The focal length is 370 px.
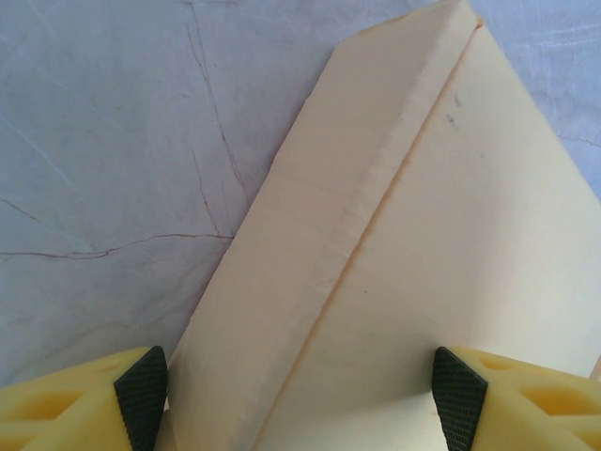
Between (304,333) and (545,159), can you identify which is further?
(545,159)

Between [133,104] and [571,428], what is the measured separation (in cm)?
9.9

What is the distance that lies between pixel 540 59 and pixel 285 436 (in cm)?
16.2

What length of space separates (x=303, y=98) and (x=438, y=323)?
6.7cm

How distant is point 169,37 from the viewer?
0.261 ft

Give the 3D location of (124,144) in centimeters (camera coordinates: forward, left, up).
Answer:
(8.1, 3.8, 1.8)

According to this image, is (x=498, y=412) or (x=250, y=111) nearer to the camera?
(x=498, y=412)

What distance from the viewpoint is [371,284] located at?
73 millimetres

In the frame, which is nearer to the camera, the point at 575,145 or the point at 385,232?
the point at 385,232

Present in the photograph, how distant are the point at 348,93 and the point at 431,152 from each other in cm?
2.3

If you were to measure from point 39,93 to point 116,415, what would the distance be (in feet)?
0.210

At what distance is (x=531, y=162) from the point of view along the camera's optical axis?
9.0cm

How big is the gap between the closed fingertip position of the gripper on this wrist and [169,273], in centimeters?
4.0

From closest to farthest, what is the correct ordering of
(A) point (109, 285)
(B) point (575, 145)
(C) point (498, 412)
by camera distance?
1. (C) point (498, 412)
2. (A) point (109, 285)
3. (B) point (575, 145)

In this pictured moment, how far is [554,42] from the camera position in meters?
0.145

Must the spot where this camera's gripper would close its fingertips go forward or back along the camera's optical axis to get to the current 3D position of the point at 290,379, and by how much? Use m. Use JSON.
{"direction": "back", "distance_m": 0.025}

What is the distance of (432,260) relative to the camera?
0.263 ft

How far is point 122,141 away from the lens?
80 millimetres

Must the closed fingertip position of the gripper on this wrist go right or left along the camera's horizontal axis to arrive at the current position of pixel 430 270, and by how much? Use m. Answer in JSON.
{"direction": "right", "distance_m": 0.029}

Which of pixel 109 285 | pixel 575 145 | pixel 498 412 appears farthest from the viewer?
pixel 575 145

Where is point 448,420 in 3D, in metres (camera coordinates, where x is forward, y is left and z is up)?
(0.084, -0.035, -0.045)

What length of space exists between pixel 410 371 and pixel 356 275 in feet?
0.110

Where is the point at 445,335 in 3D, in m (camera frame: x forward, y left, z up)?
(0.090, -0.037, -0.027)

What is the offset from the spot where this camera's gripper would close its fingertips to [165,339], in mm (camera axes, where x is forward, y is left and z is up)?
(4, 35, 5)

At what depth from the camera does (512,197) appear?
90 millimetres

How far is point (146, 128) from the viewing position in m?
0.082

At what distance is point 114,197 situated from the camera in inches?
3.24
